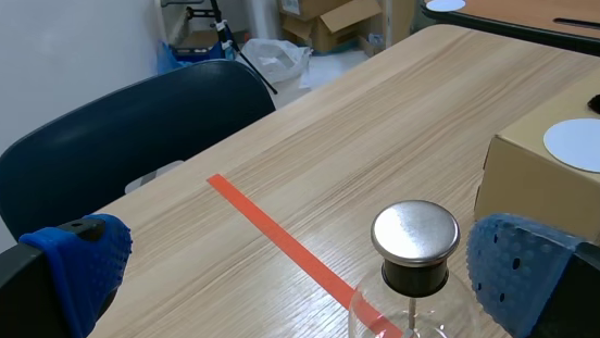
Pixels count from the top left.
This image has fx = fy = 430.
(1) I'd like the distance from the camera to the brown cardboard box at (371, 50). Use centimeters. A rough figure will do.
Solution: 219 cm
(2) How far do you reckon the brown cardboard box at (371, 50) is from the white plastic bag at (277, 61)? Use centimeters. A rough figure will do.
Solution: 53 cm
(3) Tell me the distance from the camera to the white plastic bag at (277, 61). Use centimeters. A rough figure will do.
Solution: 202 cm
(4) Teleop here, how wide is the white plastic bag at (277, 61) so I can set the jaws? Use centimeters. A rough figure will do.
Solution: 21 cm
